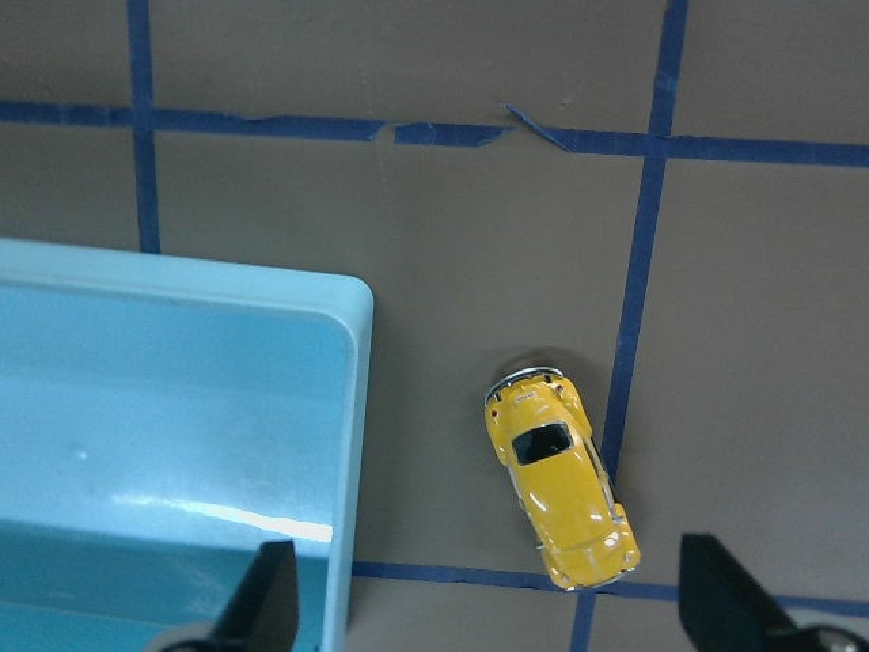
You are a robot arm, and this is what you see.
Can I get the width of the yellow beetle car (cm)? I'd put it at 4.1 cm.
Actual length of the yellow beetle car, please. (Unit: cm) My estimate is 11.5 cm.
